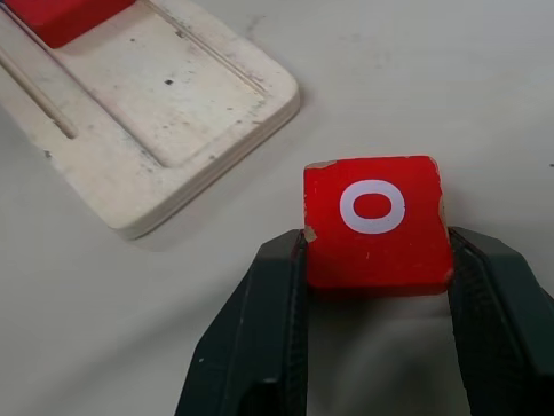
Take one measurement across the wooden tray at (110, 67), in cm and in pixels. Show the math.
Physical span ≈ 6.0 cm
Endpoints: (30, 139), (187, 0)
Span in pixels = √((187 − 30)² + (139 − 0)²) = 210 px
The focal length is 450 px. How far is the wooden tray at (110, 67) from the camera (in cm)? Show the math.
Depth = focal length × physical span ÷ span in pixels = 450 × 6.0 ÷ 210 = 12.9 cm
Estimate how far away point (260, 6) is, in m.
0.139
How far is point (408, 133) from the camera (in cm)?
11.4
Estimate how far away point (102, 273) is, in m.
0.100
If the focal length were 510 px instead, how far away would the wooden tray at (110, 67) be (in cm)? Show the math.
Depth = focal length × physical span ÷ span in pixels = 510 × 6.0 ÷ 210 = 14.6 cm
